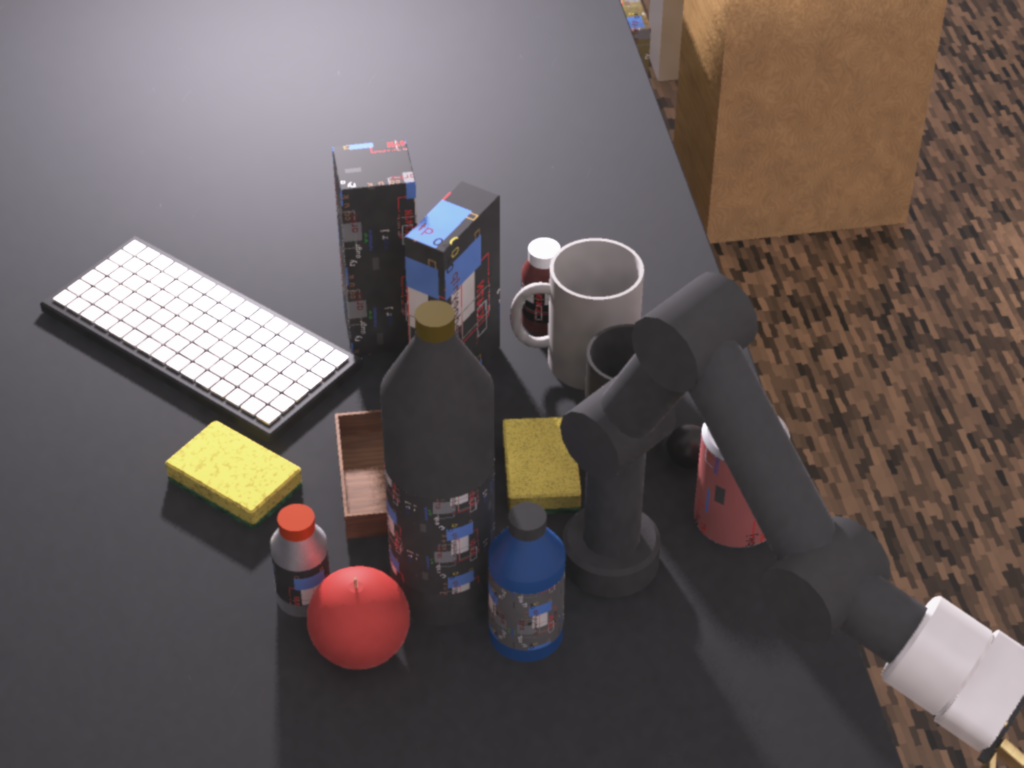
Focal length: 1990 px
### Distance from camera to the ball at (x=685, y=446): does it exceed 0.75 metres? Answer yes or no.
yes

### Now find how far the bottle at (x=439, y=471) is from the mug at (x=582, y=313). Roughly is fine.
0.3 metres

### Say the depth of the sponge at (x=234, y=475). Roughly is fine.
1.8 metres

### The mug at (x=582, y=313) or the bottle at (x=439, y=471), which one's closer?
the bottle

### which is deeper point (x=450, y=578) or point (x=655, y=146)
point (x=655, y=146)

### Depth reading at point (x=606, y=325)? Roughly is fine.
1.8 metres

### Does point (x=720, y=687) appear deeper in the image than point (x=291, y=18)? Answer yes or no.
no

